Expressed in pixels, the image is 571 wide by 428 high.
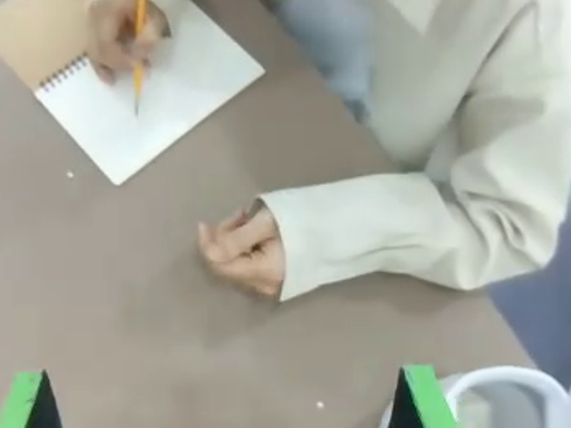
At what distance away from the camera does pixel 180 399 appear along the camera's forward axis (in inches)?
20.05

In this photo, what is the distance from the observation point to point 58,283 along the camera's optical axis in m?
0.525

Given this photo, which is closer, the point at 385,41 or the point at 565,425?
the point at 565,425

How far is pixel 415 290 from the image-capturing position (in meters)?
0.583

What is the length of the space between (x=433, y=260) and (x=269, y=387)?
19.1cm

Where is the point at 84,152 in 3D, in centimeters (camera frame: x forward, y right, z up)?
(57.4, -20.0, 6.3)

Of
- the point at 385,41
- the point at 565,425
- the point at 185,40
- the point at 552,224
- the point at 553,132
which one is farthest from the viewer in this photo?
the point at 185,40

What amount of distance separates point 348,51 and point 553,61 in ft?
0.869

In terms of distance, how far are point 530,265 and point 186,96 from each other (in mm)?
396

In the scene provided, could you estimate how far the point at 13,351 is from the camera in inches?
19.55

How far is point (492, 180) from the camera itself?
533 millimetres

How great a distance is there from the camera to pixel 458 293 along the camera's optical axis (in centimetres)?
58.9

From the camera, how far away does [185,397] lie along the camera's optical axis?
0.511 meters

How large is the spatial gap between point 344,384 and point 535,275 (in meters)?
1.262

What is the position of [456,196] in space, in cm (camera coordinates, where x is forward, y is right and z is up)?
(56.6, 16.6, 1.8)

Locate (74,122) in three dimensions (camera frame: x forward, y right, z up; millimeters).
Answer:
(581, -215, 95)

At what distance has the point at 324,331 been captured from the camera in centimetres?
55.4

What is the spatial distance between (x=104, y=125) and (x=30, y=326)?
0.214 m

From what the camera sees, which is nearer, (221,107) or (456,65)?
(456,65)

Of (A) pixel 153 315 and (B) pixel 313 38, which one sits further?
(B) pixel 313 38

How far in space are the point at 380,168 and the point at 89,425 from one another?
1.263ft

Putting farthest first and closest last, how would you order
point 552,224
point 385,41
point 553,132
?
1. point 385,41
2. point 552,224
3. point 553,132

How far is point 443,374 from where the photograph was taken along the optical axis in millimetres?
558
